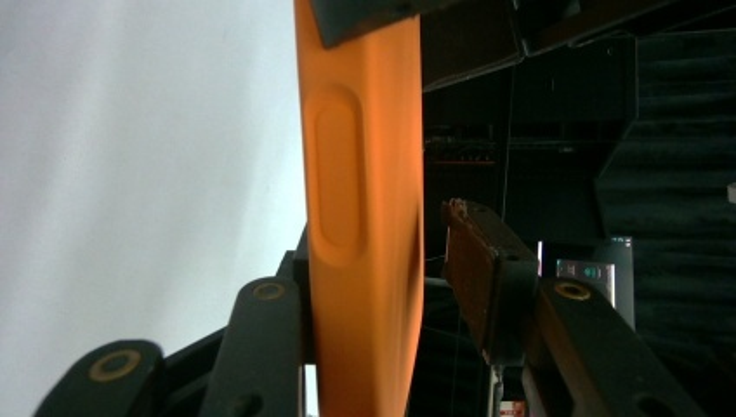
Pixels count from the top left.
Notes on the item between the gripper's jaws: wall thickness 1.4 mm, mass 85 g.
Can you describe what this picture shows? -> A dark gripper is around a smooth orange object with a rounded oblong mark on its side, with a pale surface on the left and a dark room with a lit screen on the right.
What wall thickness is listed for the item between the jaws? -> 1.4 mm
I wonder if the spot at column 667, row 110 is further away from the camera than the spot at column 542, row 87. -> Yes.
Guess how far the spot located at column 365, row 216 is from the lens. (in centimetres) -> 5 centimeters.
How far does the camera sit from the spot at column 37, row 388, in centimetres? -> 13 centimeters.
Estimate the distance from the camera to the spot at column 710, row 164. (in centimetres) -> 180 centimeters.
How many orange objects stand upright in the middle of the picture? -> There is one orange object.
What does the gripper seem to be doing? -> Grasping or handling an object
